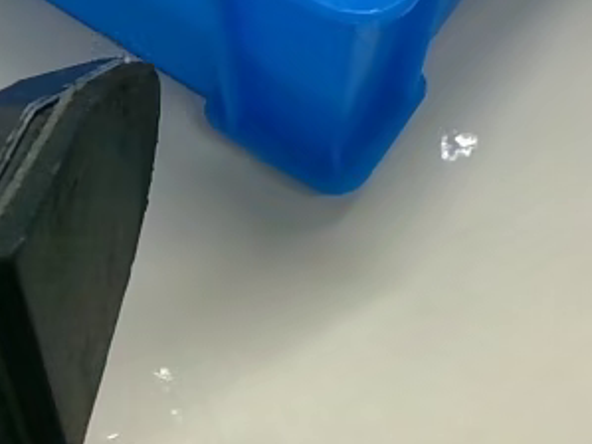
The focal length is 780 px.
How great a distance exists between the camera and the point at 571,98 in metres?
0.22

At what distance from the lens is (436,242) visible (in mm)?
204

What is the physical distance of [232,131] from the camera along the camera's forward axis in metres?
0.21

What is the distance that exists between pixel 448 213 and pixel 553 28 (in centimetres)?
7.3

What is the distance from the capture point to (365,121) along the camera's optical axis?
190 mm

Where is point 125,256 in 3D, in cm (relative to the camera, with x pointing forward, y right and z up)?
(9.1, -1.9, -0.4)

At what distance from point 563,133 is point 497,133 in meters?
0.02

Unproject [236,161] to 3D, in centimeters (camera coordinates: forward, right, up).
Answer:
(21.4, -1.6, 1.7)

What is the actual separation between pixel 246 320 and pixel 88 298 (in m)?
0.12

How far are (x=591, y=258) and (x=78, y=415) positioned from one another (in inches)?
6.27

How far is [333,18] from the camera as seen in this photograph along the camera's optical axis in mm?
141

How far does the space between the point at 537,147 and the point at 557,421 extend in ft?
0.24

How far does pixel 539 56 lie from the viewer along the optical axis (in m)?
0.23

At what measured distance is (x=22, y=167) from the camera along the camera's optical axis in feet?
0.22

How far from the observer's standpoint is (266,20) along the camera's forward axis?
0.528 ft

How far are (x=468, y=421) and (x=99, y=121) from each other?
13.7cm

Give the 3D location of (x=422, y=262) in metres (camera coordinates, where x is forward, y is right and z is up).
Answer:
(0.202, 0.033, -0.010)

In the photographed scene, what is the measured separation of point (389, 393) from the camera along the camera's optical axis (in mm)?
190
